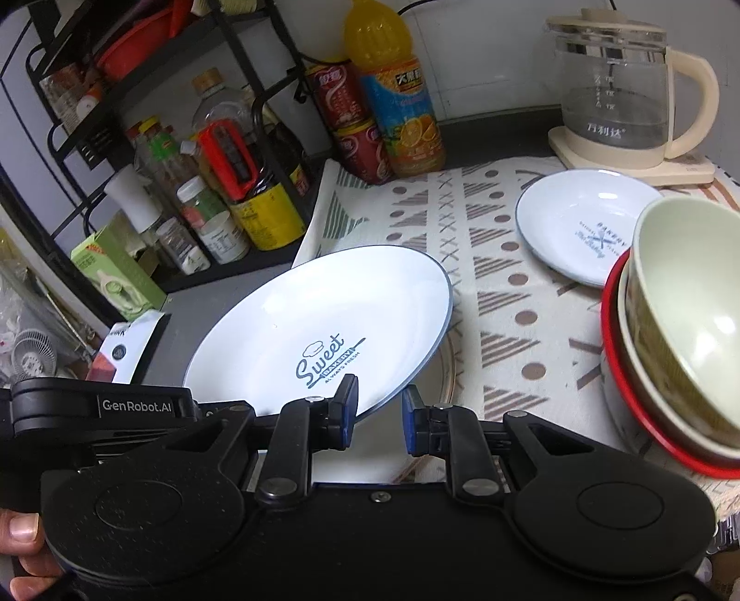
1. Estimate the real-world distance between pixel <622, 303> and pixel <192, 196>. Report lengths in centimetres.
46.3 centimetres
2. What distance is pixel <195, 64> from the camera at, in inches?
15.4 inches
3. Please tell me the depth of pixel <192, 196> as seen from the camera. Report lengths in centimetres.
38.5 centimetres
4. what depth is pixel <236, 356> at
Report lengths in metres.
0.223 metres
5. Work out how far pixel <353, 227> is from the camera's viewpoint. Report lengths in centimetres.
42.5 centimetres
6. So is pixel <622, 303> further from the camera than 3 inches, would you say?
Yes
